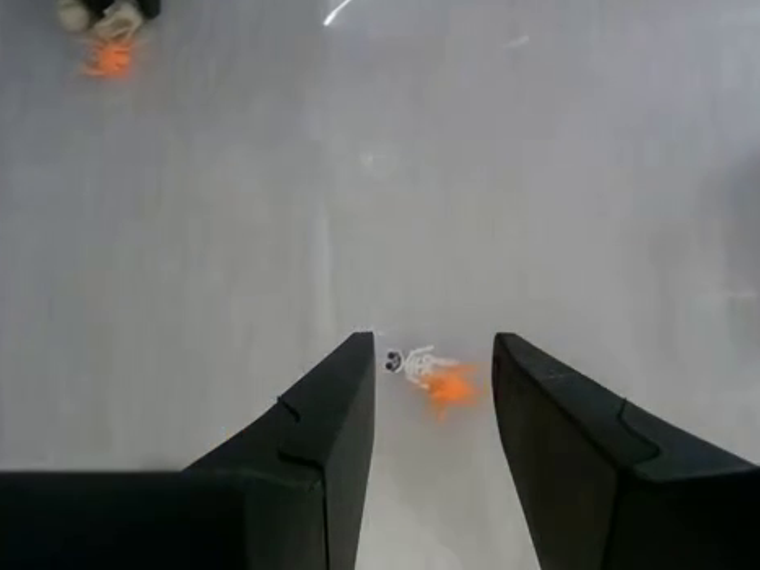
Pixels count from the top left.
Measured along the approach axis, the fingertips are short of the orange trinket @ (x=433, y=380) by 0.110m.
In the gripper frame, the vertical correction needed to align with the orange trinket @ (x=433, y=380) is 0.073m down.
